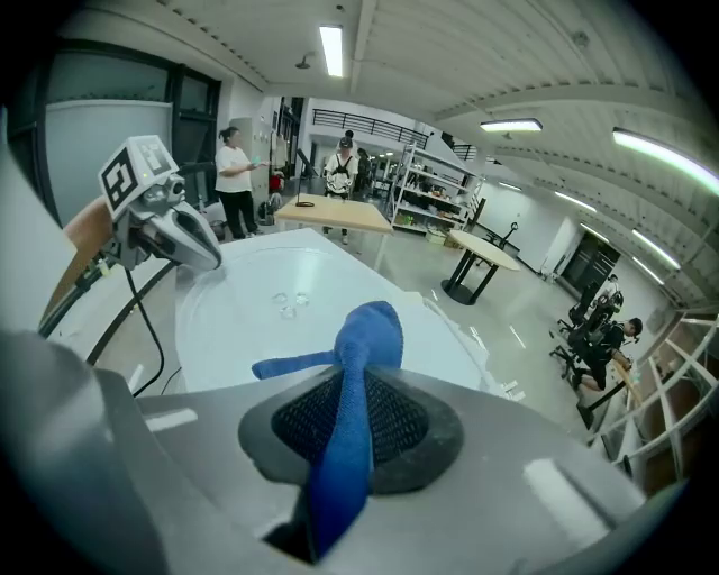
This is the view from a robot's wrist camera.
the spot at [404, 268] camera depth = 2.44 metres
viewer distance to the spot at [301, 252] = 0.30 metres
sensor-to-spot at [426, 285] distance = 2.20 metres
